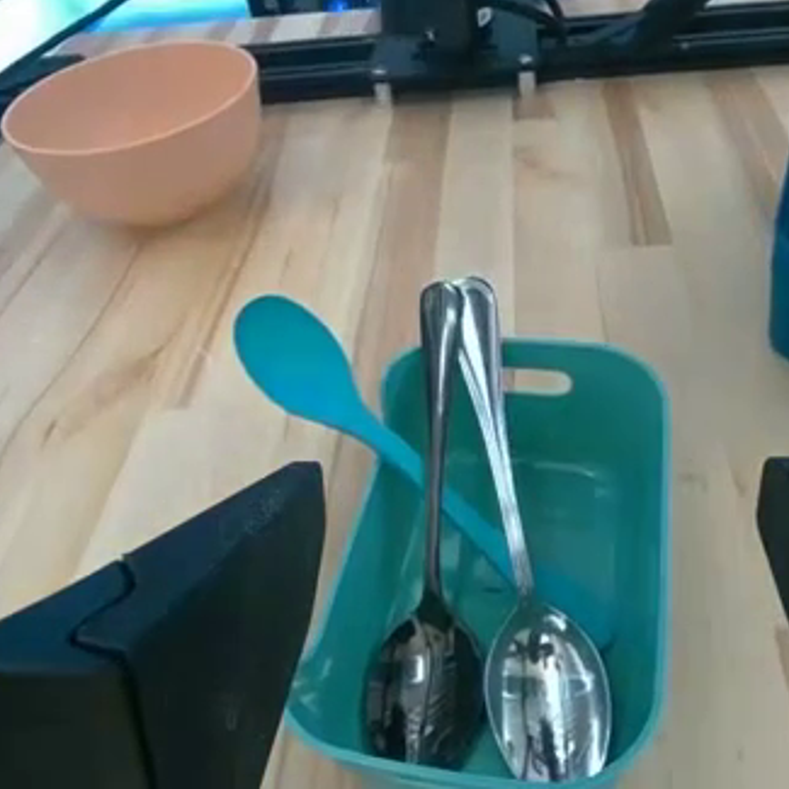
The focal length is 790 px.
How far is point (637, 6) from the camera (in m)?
0.679
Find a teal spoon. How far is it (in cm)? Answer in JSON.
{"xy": [287, 343], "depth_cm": 30.0}
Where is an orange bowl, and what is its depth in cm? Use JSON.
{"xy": [142, 156], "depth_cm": 42.3}
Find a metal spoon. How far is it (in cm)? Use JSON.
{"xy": [545, 671], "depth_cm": 23.5}
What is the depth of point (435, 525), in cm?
27.6
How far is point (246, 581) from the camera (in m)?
0.078
